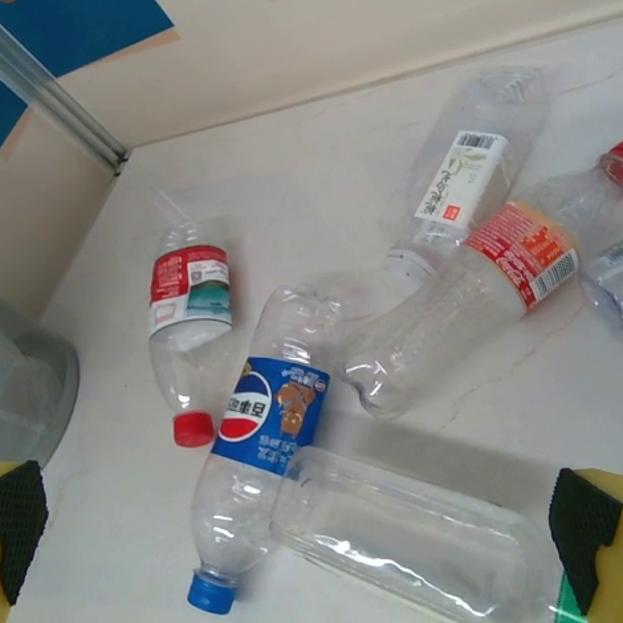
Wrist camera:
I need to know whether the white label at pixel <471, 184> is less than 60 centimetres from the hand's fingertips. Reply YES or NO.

YES

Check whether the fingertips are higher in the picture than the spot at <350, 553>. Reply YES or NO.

YES

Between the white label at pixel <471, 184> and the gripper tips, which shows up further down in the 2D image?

the gripper tips

